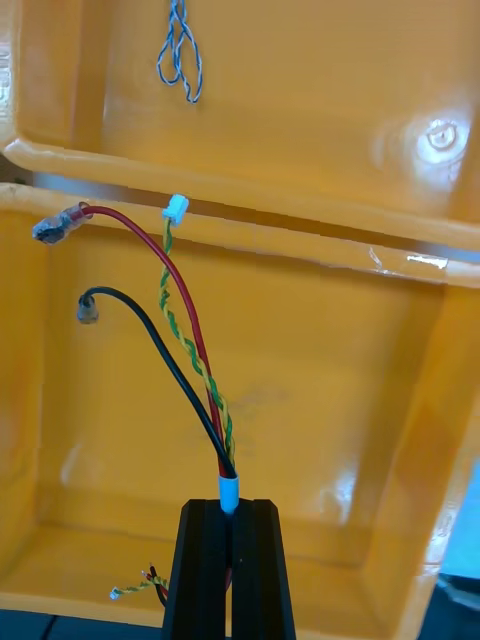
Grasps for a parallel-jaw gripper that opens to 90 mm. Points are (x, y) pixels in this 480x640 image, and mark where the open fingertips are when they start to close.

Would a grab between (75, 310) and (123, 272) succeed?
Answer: Yes

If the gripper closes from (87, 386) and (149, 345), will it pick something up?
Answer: No

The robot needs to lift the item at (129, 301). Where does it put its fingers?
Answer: [[55, 312], [179, 332]]

